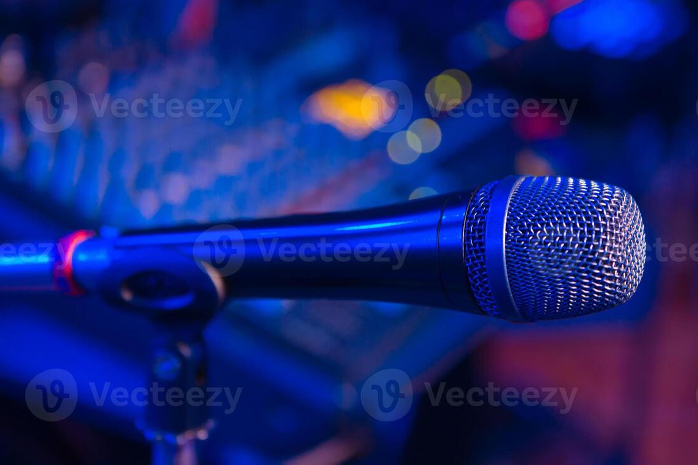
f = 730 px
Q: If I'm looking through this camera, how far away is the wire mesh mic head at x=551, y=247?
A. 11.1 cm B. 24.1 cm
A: B
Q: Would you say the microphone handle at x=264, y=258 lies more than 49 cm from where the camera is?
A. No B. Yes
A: A
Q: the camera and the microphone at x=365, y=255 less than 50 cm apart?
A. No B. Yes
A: B
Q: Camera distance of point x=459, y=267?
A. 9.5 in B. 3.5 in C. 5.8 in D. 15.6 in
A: A
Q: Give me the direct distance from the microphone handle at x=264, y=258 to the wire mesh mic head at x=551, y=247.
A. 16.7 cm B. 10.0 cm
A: B
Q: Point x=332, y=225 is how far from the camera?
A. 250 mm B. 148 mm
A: A
